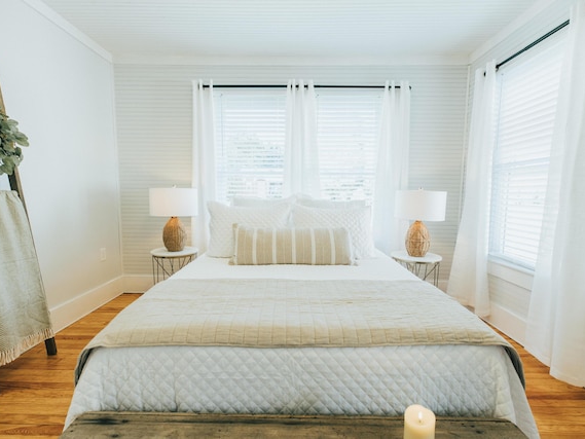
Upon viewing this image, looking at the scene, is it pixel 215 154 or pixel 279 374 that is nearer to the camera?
pixel 279 374

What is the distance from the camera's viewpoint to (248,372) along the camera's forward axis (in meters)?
1.19

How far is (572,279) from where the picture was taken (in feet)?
6.24

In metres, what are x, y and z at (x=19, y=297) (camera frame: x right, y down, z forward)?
(-1.69, 0.48, 1.99)

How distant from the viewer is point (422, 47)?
307 cm

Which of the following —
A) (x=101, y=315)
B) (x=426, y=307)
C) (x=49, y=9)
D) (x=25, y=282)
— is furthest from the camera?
(x=101, y=315)

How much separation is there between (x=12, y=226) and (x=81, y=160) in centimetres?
110

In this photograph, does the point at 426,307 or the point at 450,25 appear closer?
the point at 426,307

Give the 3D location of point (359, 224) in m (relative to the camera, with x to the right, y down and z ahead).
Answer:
(0.52, 0.04, 2.58)

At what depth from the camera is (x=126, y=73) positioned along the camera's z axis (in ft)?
10.9

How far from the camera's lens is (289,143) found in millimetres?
3287

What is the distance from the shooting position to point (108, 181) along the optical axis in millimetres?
3291

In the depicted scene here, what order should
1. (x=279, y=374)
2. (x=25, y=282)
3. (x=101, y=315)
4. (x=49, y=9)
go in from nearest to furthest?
(x=279, y=374)
(x=25, y=282)
(x=49, y=9)
(x=101, y=315)

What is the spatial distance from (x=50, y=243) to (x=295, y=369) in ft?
7.86

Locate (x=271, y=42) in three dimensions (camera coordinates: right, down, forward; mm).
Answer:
(-189, -1605, 2958)

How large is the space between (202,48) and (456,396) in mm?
3304

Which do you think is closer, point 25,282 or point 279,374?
point 279,374

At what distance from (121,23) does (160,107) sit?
2.73ft

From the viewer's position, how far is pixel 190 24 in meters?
2.64

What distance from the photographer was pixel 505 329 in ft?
8.84

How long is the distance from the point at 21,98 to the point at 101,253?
1.51 meters

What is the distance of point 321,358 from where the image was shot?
3.93 feet

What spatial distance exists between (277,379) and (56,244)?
2.38m
